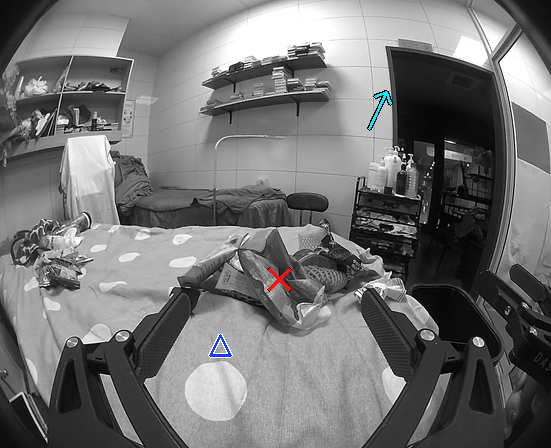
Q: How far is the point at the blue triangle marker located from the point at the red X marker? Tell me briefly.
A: roughly 11.7 cm
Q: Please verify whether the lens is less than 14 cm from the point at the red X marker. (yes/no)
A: no
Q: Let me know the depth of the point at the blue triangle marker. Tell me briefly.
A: 21.6 cm.
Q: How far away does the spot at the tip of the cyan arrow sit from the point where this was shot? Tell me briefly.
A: 112.1 cm from the camera.
